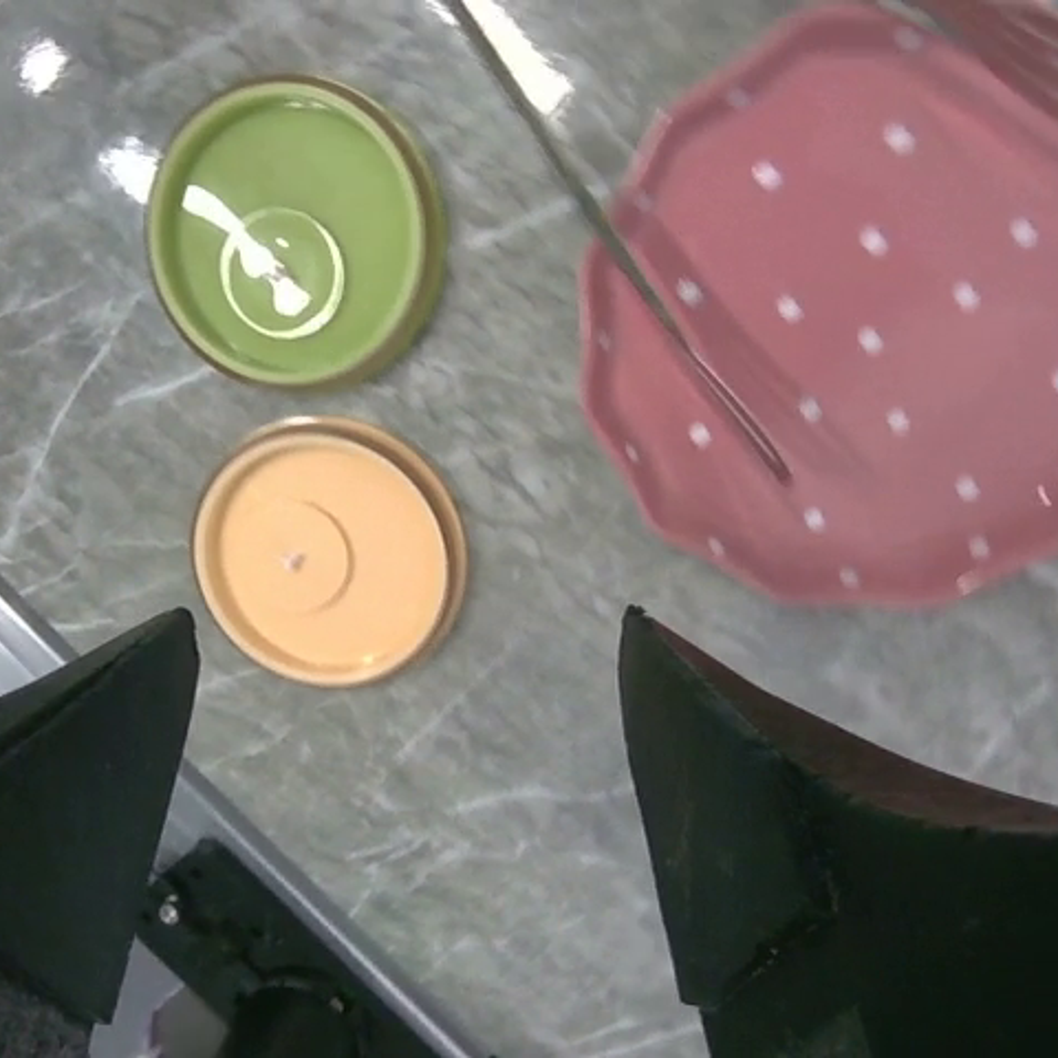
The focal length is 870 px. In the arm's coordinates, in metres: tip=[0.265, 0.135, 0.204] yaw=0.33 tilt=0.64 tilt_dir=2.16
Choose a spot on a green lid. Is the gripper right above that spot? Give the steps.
Green lid: pixel (296, 221)
Going straight down, the gripper lands at: (520, 445)
Error right in the picture ≈ -0.082 m
Error up in the picture ≈ 0.082 m
Picture right, in the arm's axes = (cos(yaw), sin(yaw)) = (cos(0.33), sin(0.33)) = (0.946, 0.324)
Picture up, in the arm's axes = (-sin(yaw), cos(yaw)) = (-0.324, 0.946)
Move = error right · picture right + error up · picture up = -0.082 · (0.946, 0.324) + 0.082 · (-0.324, 0.946) = (-0.104, 0.051) m
Goal = tip + move = (0.265, 0.135) + (-0.104, 0.051) = (0.161, 0.186) m
Distance to move = √((-0.104)² + 0.051²) = 0.116 m
Lined up (within 0.02 m)? 0.116 ≥ 0.02, so no
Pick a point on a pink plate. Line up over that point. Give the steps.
Pink plate: pixel (884, 247)
Going straight down, the gripper lands at: (520, 445)
Error right in the picture ≈ 0.120 m
Error up in the picture ≈ 0.071 m
Picture right, in the arm's axes = (cos(yaw), sin(yaw)) = (cos(0.33), sin(0.33)) = (0.946, 0.324)
Picture up, in the arm's axes = (-sin(yaw), cos(yaw)) = (-0.324, 0.946)
Move = error right · picture right + error up · picture up = 0.120 · (0.946, 0.324) + 0.071 · (-0.324, 0.946) = (0.091, 0.106) m
Goal = tip + move = (0.265, 0.135) + (0.091, 0.106) = (0.356, 0.241) m
Distance to move = √(0.091² + 0.106²) = 0.140 m
Already lined up (within 0.02 m)? 0.140 ≥ 0.02, so no
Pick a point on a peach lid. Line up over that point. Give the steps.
Peach lid: pixel (325, 538)
Going straight down, the gripper lands at: (520, 445)
Error right in the picture ≈ -0.075 m
Error up in the picture ≈ -0.038 m
Picture right, in the arm's axes = (cos(yaw), sin(yaw)) = (cos(0.33), sin(0.33)) = (0.946, 0.324)
Picture up, in the arm's axes = (-sin(yaw), cos(yaw)) = (-0.324, 0.946)
Move = error right · picture right + error up · picture up = -0.075 · (0.946, 0.324) + (-0.038) · (-0.324, 0.946) = (-0.059, -0.060) m
Goal = tip + move = (0.265, 0.135) + (-0.059, -0.060) = (0.206, 0.075) m
Distance to move = √((-0.059)² + (-0.060)²) = 0.084 m
Already lined up (within 0.02 m)? 0.084 ≥ 0.02, so no
